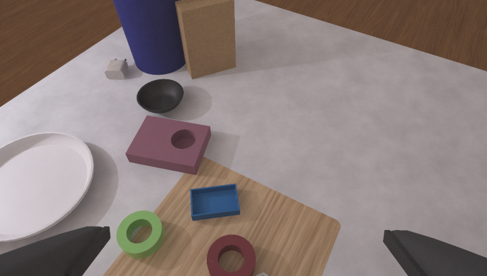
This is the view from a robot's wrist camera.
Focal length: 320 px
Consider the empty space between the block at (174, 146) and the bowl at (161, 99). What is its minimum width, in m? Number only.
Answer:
0.009
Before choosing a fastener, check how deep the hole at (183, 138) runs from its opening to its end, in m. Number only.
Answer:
0.021
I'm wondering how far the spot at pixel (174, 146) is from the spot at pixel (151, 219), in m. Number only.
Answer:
0.116
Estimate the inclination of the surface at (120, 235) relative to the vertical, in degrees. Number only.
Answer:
90
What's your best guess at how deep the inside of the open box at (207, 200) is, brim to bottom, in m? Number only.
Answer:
0.012
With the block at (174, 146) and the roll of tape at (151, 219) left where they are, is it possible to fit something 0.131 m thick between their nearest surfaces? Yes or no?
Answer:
No
